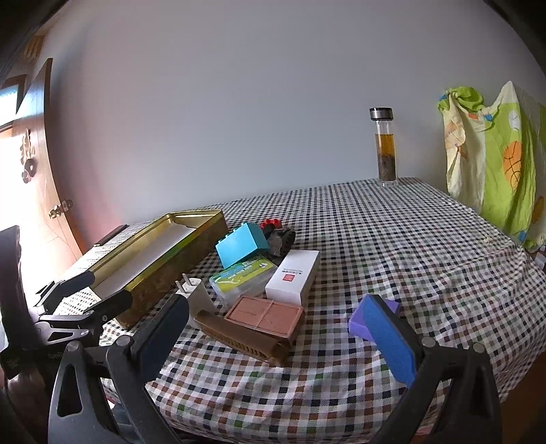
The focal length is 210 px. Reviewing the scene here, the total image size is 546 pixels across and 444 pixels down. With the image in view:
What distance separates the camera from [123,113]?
0.528 m

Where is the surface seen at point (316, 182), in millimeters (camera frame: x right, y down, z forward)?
(120, -155, 597)

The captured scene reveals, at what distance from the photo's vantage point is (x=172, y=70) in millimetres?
457

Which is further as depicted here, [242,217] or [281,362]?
[242,217]

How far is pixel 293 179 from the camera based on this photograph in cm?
60.0

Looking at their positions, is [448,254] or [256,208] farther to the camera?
[256,208]

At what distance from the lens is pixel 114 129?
1.832 ft

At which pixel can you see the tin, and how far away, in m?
(177, 259), 0.298 m

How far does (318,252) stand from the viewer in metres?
0.254

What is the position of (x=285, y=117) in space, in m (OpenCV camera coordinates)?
(0.028, -0.328, 0.519)

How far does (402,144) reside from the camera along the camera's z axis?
1.652 feet

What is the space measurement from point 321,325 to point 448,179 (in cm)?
59.2

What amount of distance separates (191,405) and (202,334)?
0.086 meters

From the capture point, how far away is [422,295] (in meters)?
0.178

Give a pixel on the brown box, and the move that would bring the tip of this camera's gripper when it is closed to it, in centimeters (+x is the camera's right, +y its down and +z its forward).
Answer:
[266, 317], offset (-1.0, 4.3, 6.1)

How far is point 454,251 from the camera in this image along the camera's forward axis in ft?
0.722

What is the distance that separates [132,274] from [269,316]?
0.307 metres

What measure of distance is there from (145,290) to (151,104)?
0.635m

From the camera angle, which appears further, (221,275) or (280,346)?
(221,275)

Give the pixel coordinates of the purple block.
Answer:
(360, 324)
